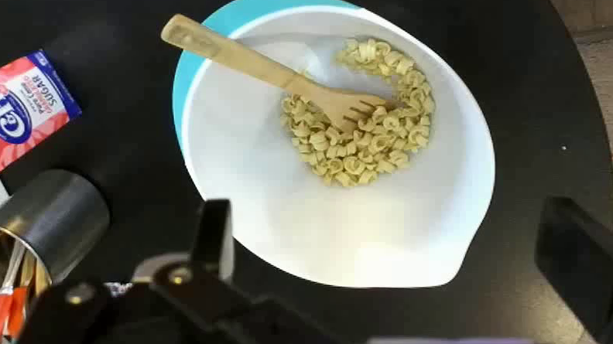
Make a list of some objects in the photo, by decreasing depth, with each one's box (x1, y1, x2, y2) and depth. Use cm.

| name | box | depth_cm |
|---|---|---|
| red spatula | [6, 251, 36, 339] | 71.2 |
| pasta | [281, 39, 435, 188] | 62.2 |
| wooden fork | [161, 14, 387, 131] | 59.3 |

